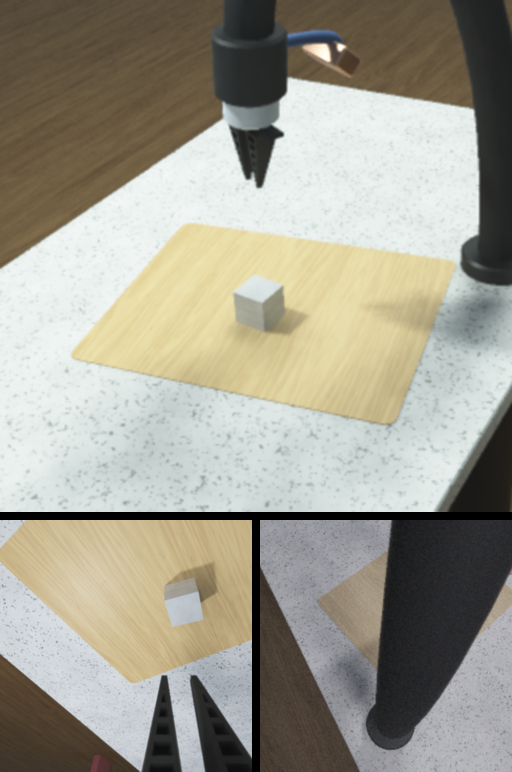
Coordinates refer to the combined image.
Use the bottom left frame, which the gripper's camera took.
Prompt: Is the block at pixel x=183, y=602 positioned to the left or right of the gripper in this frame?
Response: right

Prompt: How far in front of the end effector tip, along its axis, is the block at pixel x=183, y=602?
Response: 11.9 cm

